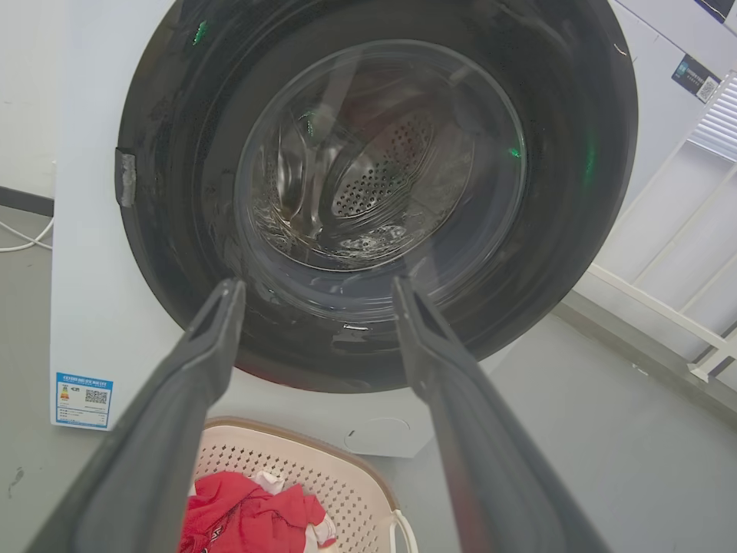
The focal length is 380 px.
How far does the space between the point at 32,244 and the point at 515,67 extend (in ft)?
3.49

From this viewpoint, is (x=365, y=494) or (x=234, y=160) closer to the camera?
(x=234, y=160)

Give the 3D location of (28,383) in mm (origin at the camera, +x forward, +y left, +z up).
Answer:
(566, 571, -183)

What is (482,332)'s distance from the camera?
51.1 centimetres

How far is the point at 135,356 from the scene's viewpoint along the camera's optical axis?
461 mm

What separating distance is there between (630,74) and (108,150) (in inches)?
18.92

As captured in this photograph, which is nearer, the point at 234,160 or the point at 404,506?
the point at 234,160

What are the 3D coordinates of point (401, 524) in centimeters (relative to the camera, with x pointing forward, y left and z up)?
(49.4, -4.2, -31.9)

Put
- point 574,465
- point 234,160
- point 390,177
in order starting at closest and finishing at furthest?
point 234,160 < point 390,177 < point 574,465

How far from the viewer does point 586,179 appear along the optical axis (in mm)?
408

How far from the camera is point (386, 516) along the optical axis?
519mm

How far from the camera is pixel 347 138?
1.338 feet

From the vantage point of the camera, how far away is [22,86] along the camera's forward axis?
29.36 inches

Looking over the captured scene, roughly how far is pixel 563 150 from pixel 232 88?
0.32m

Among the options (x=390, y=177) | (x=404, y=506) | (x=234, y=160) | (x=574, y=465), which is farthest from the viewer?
(x=574, y=465)

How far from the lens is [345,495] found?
56.8 centimetres

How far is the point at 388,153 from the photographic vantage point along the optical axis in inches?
17.03

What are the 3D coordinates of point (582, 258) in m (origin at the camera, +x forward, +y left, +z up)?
(0.461, -0.246, 0.021)

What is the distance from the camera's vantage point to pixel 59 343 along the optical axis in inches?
16.75

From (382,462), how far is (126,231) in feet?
2.11

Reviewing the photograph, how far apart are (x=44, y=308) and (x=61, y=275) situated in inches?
18.29

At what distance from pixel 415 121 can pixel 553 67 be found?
133mm
